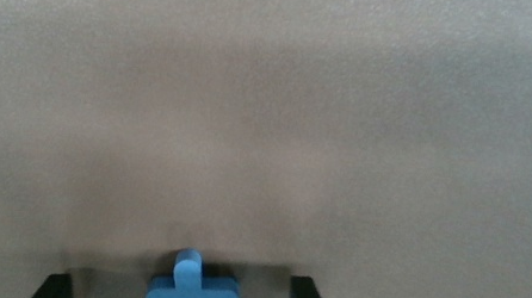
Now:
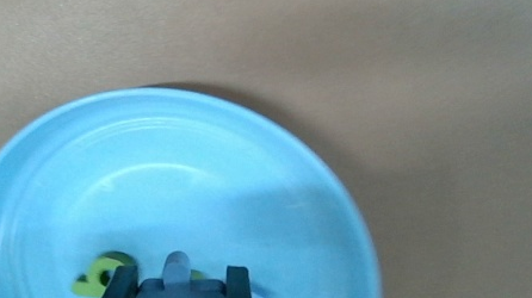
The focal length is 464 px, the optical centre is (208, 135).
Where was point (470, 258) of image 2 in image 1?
out of view
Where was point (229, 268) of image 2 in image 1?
on the gripper
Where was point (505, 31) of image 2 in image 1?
out of view
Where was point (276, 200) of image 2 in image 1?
out of view
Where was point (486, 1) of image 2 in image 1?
out of view
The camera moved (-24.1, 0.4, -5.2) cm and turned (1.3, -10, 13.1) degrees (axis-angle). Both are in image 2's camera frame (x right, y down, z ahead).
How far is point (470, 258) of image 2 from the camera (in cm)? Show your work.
Same point in image 1: out of view, so can't triangulate
Estimated depth ~ 22.2 cm
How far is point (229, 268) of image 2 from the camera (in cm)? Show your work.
Same point in image 1: it moves with the camera, so can't triangulate
Estimated depth ~ 15.7 cm
